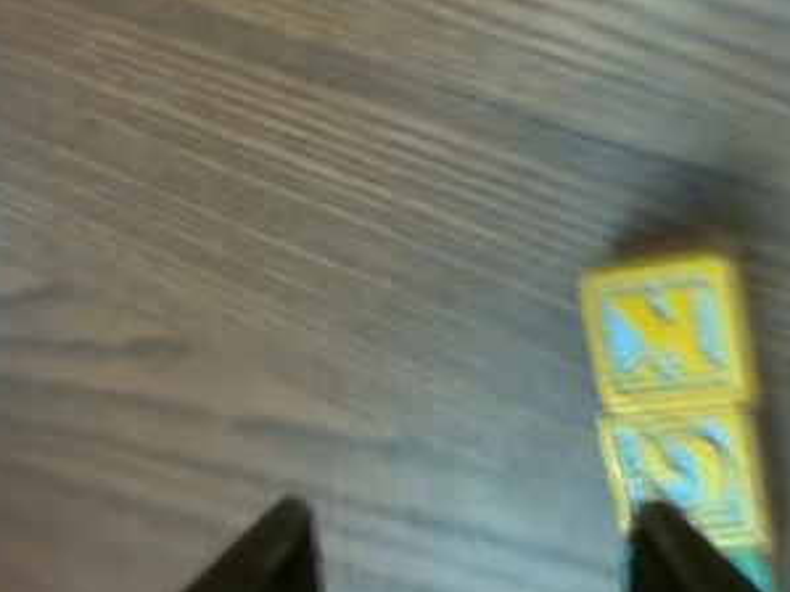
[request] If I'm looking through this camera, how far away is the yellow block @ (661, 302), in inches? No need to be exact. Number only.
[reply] 7
